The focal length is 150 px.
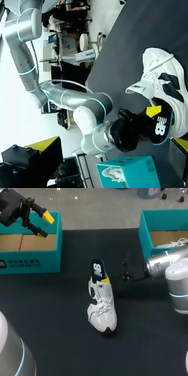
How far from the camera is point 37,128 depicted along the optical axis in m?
3.18

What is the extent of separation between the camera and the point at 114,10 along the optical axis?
7.447 feet

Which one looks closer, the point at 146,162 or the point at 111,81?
the point at 146,162

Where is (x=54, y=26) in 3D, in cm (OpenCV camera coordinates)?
(-102.2, -164.7, 339.4)

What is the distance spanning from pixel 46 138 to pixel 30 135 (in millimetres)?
384

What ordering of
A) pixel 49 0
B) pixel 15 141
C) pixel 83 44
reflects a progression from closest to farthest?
pixel 49 0 → pixel 83 44 → pixel 15 141

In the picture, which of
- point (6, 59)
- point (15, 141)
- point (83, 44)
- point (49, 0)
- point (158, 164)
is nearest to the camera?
point (158, 164)

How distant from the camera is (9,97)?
10.707 ft

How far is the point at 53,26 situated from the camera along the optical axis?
3.49 meters

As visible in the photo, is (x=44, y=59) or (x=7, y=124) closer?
(x=7, y=124)

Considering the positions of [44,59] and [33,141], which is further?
[44,59]

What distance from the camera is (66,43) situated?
3.54 m

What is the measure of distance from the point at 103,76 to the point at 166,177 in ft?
2.21

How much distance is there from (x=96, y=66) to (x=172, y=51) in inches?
26.22

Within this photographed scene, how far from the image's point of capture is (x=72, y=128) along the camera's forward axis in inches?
131.40

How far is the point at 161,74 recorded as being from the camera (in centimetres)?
37.5

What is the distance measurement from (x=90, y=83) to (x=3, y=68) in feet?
11.04

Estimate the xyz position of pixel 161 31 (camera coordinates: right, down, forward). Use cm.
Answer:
(21.5, -20.5, 42.6)

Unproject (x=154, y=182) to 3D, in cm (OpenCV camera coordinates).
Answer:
(22.6, 36.0, 49.2)

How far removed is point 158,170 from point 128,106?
321 millimetres

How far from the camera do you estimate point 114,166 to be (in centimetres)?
56.1

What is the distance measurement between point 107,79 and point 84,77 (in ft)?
5.56

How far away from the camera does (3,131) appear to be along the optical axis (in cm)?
293.7
